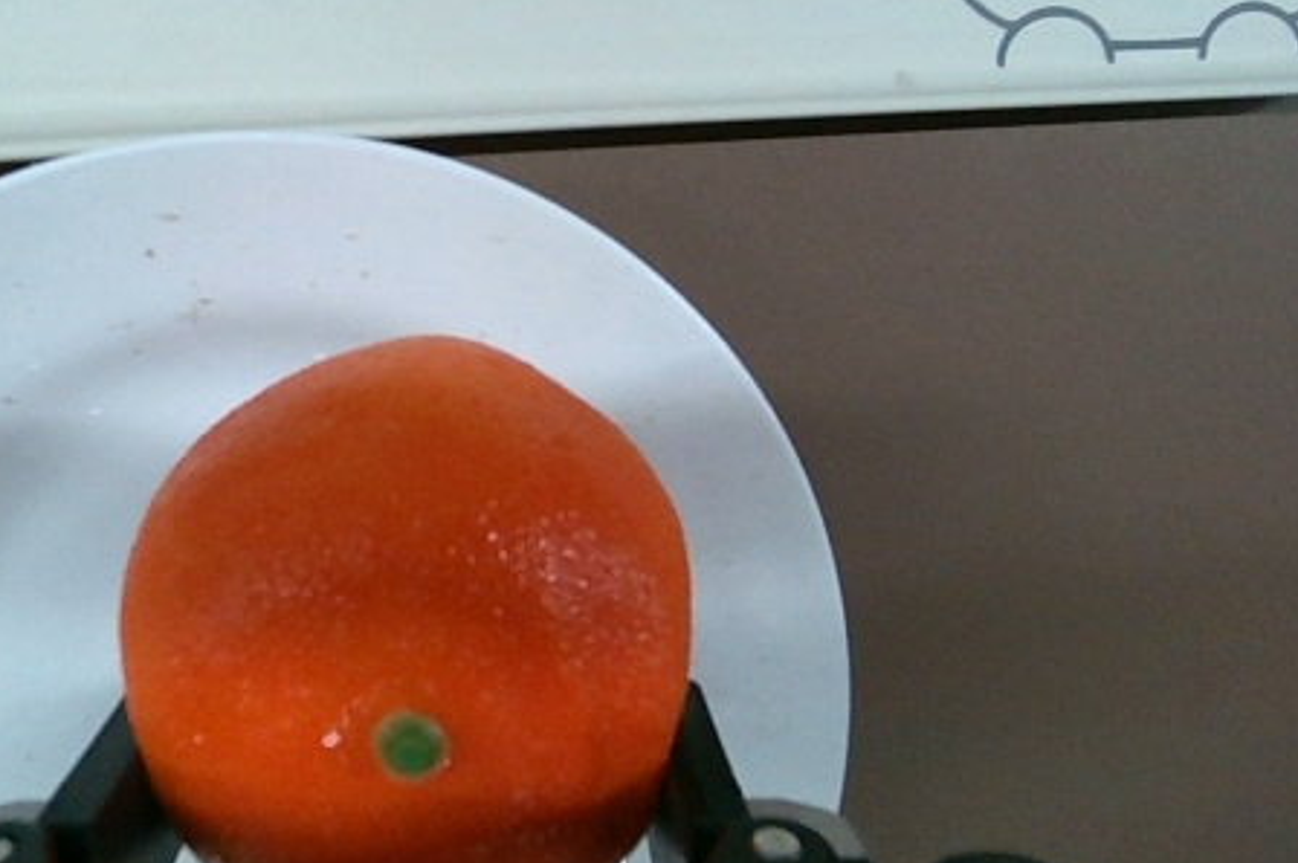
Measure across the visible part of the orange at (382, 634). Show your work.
Real span ≈ 6.5 cm
Edges: (123, 634), (688, 634)
Apparent span = 688 − 123 = 565 px
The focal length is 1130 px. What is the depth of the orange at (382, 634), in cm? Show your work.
Distance = focal length × real span / apparent span = 1130 × 6.5 / 565 = 13.0 cm
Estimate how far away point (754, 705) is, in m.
0.227
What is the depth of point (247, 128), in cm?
22.7
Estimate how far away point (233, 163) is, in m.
0.197
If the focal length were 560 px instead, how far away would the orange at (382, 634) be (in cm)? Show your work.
Distance = focal length × real span / apparent span = 560 × 6.5 / 565 = 6.4 cm
